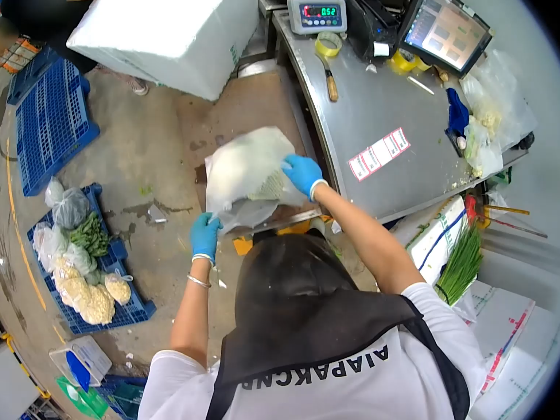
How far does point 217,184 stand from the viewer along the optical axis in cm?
63.1

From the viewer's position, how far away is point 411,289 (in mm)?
284

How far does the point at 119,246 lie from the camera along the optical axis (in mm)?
1271

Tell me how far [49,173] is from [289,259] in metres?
2.092

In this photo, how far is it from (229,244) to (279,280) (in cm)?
96.6

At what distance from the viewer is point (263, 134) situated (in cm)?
69.5

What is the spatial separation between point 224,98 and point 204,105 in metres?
0.089

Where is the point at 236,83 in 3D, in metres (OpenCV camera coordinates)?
(-0.164, -0.514, 0.796)

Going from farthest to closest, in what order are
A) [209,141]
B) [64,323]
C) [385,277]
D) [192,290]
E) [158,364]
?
1. [64,323]
2. [209,141]
3. [192,290]
4. [385,277]
5. [158,364]

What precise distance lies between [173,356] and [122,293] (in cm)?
122.1

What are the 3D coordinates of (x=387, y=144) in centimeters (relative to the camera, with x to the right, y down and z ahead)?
(36.0, -21.1, 66.0)

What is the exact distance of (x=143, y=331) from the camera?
1.396m

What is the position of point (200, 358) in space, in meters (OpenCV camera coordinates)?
(-0.151, 0.303, 0.359)

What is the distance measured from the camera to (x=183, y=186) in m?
1.349

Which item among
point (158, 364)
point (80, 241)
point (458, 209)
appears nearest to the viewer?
point (158, 364)

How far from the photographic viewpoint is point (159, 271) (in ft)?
4.557

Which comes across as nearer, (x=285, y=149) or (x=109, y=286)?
(x=285, y=149)

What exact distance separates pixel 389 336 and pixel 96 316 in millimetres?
1680

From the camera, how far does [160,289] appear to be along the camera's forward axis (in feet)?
4.477

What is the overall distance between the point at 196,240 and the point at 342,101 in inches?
23.23

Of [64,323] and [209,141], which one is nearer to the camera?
[209,141]

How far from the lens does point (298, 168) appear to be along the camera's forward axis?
0.534 metres
